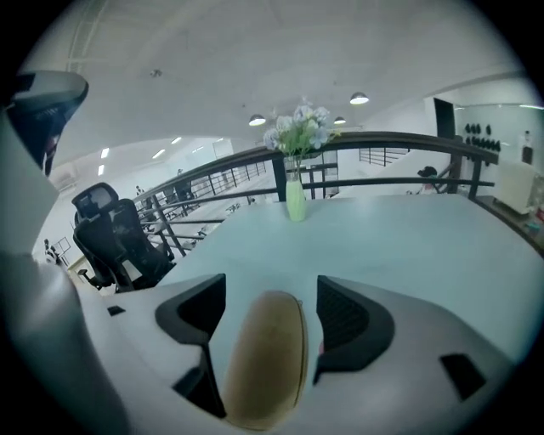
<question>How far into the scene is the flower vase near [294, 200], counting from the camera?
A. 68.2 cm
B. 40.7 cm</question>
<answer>B</answer>
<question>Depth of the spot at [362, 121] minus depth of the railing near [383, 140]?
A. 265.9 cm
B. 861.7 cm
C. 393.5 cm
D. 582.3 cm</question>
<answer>C</answer>
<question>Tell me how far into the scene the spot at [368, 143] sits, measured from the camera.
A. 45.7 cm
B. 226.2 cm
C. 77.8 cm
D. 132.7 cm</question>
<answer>A</answer>
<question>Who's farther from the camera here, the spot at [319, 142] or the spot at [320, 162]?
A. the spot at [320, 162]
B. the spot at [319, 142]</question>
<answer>A</answer>
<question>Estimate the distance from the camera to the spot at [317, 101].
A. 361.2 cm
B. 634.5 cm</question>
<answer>A</answer>
